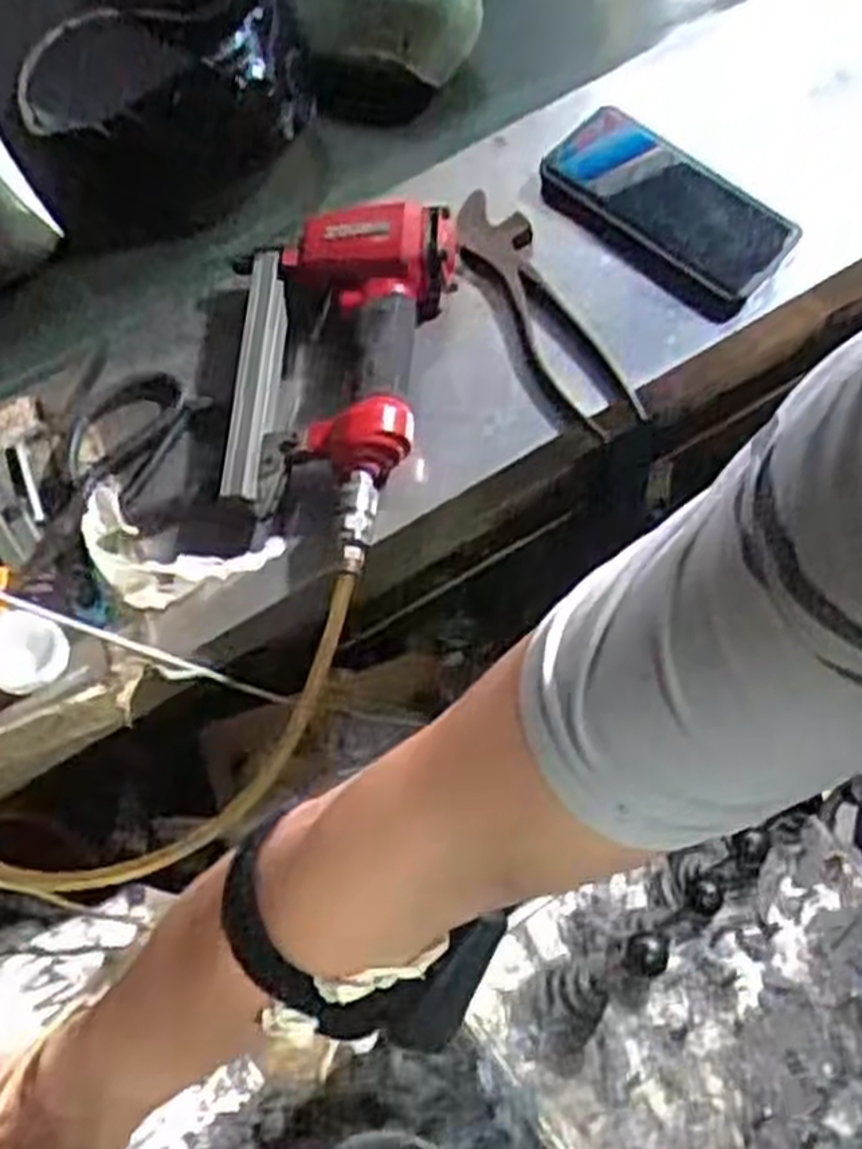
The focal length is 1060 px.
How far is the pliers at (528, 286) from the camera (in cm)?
68.6
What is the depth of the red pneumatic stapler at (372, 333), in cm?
65.7
